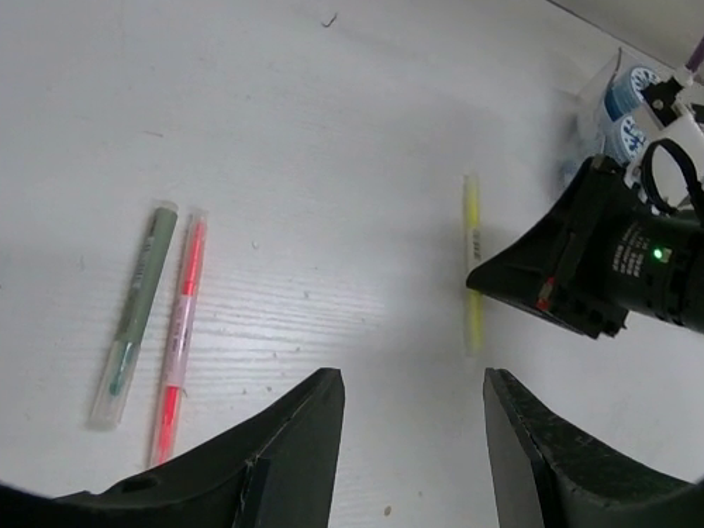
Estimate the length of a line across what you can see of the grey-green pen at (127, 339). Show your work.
Actual size ≈ 12.2 cm
Edge pixels: (102, 428), (166, 204)
Apparent size = √((166 − 102)² + (428 − 204)²) = 233 px
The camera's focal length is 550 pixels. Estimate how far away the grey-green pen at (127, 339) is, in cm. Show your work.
Distance = focal length × actual size / apparent size = 550 × 12.2 / 233 = 28.8 cm
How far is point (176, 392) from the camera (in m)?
0.276
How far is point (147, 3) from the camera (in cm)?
32.9
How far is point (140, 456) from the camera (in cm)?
26.0
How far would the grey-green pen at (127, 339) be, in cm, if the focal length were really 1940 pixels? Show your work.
Distance = focal length × actual size / apparent size = 1940 × 12.2 / 233 = 101.6 cm
